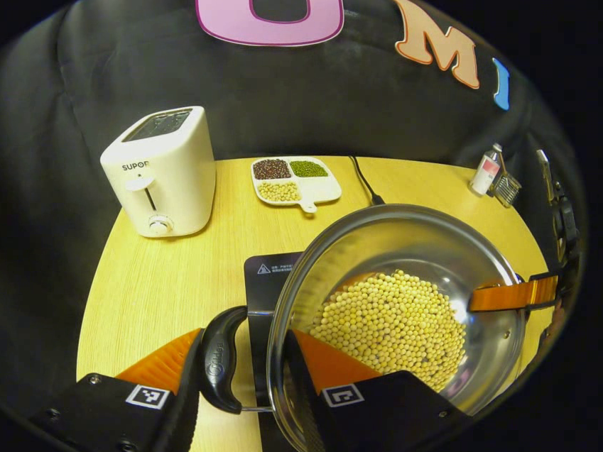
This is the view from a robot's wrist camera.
Q: Between point [184, 367] and point [183, 123], what's closest to the camera? Return JSON.
A: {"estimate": "point [184, 367]"}
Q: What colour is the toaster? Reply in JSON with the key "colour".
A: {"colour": "white"}
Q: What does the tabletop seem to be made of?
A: It seems to be made of light wood or a wood-look laminate.
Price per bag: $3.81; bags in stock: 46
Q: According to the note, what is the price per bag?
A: The price per bag is $3.81.
Q: Give the depth of the pot at [395, 260] relative to the camera. [centimetres] Return JSON.
A: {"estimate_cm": 22.5}
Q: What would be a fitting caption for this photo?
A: A gripper holds a tilted pot of dried yellow beans over a table with a toaster and a divided dish.
